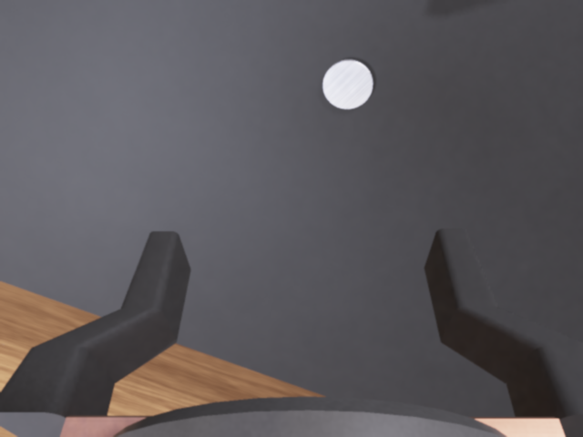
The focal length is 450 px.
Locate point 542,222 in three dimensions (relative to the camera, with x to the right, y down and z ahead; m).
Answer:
(0.125, 0.002, 0.225)

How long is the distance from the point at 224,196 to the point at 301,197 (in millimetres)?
41

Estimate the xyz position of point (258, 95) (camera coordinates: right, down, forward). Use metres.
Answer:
(-0.015, -0.055, 0.202)

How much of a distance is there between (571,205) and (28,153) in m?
0.274

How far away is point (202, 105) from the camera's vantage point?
0.683 feet

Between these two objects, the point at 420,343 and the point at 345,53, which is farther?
the point at 420,343

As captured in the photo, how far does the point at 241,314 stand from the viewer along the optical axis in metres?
0.295

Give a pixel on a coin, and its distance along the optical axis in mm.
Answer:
[347,84], 192 mm

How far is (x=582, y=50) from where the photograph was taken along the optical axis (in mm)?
175

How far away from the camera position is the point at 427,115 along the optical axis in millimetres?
198

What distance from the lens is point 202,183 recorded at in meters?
0.235

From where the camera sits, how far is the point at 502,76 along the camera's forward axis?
7.27 inches

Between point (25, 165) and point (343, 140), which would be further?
point (25, 165)

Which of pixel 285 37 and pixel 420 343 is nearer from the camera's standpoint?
pixel 285 37

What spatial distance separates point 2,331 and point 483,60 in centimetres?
61.4

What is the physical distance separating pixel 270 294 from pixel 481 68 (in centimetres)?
17.1

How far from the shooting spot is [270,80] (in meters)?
0.197

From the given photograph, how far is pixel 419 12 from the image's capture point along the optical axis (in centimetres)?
17.4
